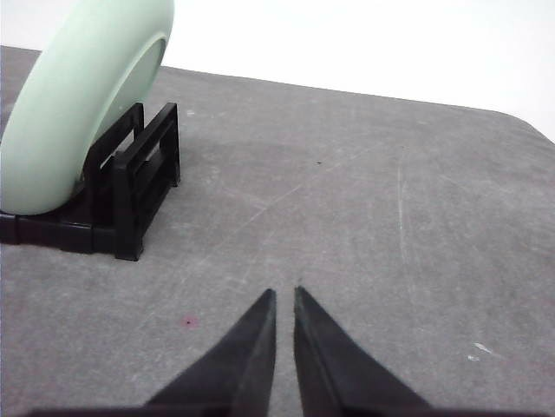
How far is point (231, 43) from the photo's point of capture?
2.171 feet

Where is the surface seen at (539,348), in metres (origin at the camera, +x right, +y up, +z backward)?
(0.172, -0.096, -0.266)

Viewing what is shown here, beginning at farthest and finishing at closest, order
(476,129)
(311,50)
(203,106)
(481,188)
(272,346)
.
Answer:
(311,50), (476,129), (203,106), (481,188), (272,346)

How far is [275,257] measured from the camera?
1.013 ft

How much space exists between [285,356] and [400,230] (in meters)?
0.178

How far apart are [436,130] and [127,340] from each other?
1.711 feet

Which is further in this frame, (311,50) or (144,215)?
(311,50)

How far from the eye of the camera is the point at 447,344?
0.259 m

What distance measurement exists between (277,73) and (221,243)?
457 mm

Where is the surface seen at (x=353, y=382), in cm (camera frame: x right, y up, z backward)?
(1.3, -3.3, -7.3)

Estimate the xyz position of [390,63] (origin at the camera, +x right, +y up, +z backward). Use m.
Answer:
(0.180, 0.244, -0.672)

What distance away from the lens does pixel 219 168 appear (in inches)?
16.29

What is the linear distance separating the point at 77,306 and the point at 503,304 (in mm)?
299

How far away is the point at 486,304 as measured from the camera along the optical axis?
0.295 metres

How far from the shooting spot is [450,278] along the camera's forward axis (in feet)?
1.033

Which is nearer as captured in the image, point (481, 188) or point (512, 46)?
point (481, 188)

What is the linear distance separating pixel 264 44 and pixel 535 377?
0.596m

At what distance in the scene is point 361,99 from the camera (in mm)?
677

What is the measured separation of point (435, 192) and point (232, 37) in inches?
16.98

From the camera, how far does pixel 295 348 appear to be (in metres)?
0.111

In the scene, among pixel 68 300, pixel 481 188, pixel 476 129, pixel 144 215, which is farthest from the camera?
pixel 476 129

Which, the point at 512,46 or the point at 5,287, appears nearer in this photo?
the point at 5,287

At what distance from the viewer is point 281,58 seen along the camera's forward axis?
2.208ft
